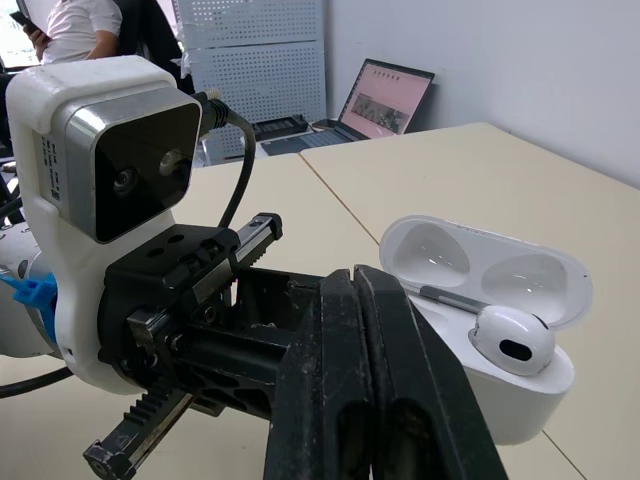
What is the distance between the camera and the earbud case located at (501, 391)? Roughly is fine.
4 inches.
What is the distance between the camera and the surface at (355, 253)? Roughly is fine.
16 inches.
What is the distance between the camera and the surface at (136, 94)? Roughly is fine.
4 inches.
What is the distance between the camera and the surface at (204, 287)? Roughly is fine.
5 inches.
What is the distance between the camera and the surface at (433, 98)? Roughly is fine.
36 inches.
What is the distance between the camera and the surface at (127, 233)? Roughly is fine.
5 inches.
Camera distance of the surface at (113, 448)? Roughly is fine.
4 inches.
